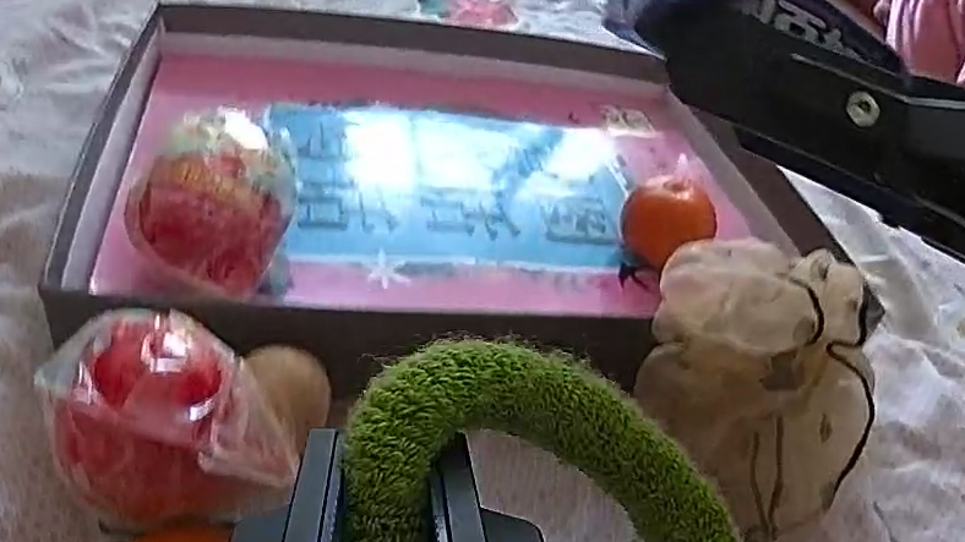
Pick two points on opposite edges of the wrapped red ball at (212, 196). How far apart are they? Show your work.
Real size: about 5.0 cm
Edge pixels: (142, 173), (289, 222)
Size in pixels = sqrt((289 - 142)^2 + (222 - 173)^2) = 155 px
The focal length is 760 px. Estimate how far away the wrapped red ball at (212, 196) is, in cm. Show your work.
Distance = focal length * real size / size in pixels = 760 * 5.0 / 155 = 24.5 cm
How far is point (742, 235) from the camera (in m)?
0.333
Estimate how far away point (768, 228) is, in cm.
33.3
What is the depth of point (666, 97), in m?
0.428
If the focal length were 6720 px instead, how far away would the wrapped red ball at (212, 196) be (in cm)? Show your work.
Distance = focal length * real size / size in pixels = 6720 * 5.0 / 155 = 216.8 cm
